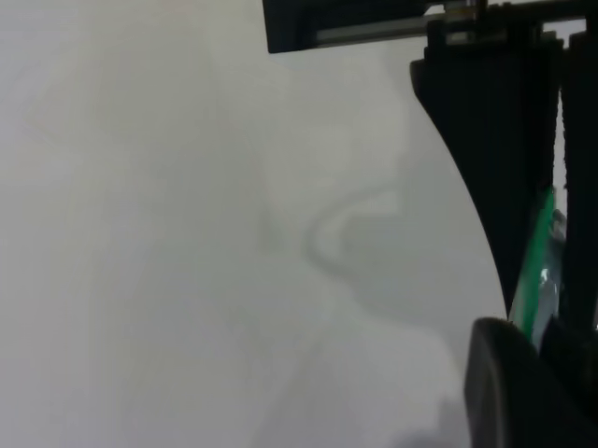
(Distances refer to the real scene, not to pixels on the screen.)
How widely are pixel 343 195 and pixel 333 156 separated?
0.03 metres

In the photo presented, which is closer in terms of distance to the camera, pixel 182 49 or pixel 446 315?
pixel 446 315

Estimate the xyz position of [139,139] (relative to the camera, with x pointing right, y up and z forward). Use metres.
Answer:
(-0.120, 0.067, 0.418)

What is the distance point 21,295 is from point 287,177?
198 mm

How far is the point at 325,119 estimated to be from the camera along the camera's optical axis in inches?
15.20

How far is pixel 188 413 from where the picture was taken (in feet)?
1.09

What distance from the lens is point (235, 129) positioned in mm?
401

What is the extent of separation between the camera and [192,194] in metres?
0.39

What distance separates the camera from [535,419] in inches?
3.44

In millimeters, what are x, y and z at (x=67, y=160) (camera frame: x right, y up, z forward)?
(-176, 52, 427)

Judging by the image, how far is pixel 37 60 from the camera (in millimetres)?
472

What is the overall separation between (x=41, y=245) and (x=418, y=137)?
26.8 centimetres

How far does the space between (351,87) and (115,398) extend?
251mm

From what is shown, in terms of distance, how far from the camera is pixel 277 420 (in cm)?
31.8

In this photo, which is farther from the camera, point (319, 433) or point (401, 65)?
point (401, 65)

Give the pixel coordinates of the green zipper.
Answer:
(534, 271)

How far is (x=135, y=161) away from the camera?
1.351ft
